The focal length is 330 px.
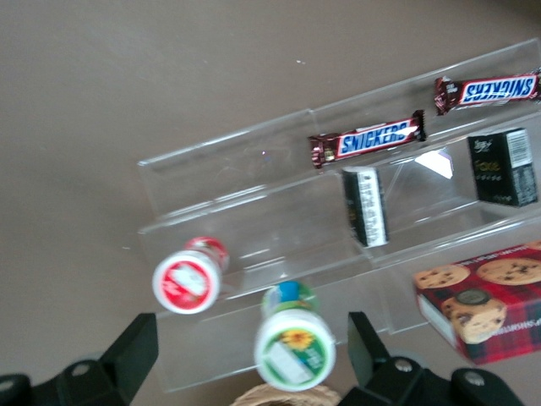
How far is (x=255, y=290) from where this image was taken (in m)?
0.318

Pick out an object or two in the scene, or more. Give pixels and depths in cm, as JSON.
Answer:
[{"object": "green gum", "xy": [294, 346], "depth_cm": 22.7}]

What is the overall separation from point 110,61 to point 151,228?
229 mm

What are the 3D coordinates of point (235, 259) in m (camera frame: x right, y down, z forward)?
(-0.054, 0.077, 0.452)

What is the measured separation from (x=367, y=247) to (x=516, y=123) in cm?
28.2

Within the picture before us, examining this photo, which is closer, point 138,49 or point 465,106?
point 465,106

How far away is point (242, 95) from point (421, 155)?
9.77 inches

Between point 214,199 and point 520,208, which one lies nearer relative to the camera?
point 520,208

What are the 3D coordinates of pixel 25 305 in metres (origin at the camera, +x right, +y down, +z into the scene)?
(-0.359, 0.148, 0.466)

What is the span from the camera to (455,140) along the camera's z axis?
41.3cm

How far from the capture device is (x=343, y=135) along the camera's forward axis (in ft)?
1.277

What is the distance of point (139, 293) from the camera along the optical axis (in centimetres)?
46.4

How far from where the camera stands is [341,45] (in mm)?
425

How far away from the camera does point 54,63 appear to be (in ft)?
1.405

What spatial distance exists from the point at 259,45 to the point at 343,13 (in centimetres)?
11.7

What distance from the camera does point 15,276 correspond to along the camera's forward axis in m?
0.461

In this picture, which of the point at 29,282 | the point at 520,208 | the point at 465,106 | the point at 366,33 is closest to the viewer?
the point at 520,208

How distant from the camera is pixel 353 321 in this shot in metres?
0.126
